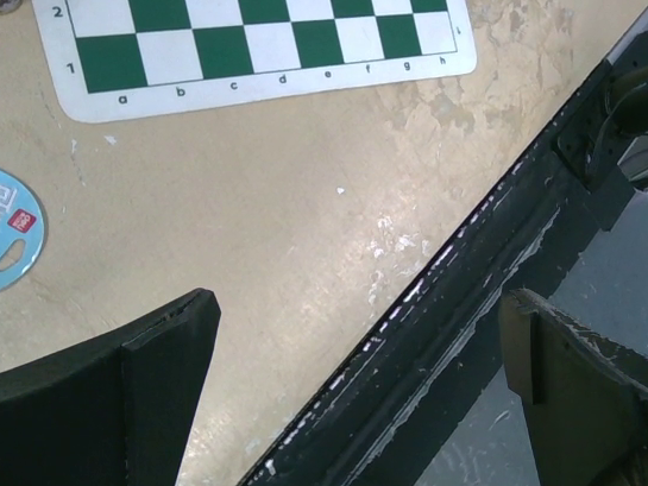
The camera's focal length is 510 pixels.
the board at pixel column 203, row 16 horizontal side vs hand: Left.
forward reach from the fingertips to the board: 27.2cm.
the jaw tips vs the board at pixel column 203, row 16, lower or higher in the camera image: Lower.
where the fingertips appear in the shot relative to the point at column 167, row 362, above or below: Above.
